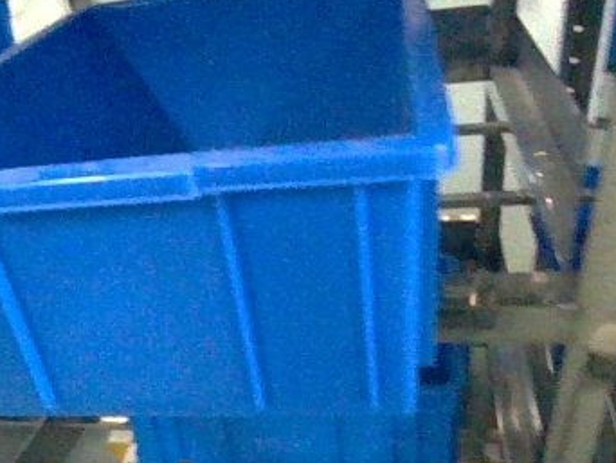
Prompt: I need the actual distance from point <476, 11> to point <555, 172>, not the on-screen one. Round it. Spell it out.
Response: Forty-five centimetres

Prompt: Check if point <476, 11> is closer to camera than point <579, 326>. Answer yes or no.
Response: No

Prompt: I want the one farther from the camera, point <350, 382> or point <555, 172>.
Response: Point <555, 172>

